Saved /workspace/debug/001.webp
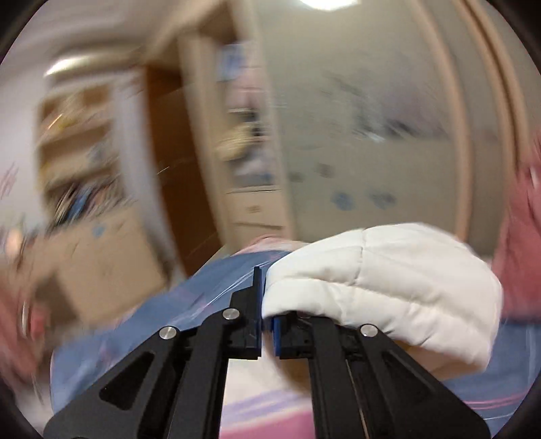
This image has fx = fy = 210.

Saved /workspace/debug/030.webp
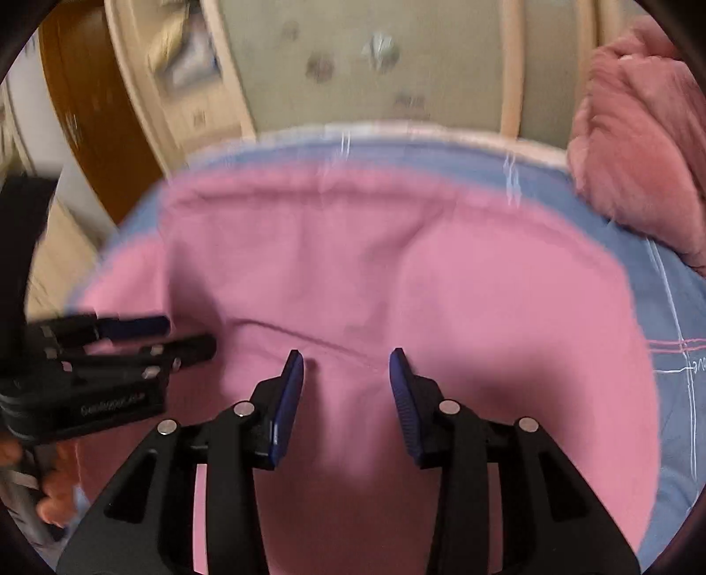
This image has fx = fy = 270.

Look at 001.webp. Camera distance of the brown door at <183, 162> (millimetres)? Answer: From the lens, the brown door at <183, 162> is about 1749 millimetres away.
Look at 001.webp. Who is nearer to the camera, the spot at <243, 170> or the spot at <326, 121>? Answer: Between the spot at <243, 170> and the spot at <326, 121>, the one closer to the camera is the spot at <326, 121>.
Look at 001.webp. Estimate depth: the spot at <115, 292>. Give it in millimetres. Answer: From where the picture was taken, the spot at <115, 292> is about 1241 millimetres away.
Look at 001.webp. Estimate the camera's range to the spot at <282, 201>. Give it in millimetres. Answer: The z-distance from the camera to the spot at <282, 201> is 1004 millimetres.
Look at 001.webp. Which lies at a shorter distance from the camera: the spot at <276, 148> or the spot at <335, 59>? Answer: Of the spot at <276, 148> and the spot at <335, 59>, nearest the camera position is the spot at <335, 59>.
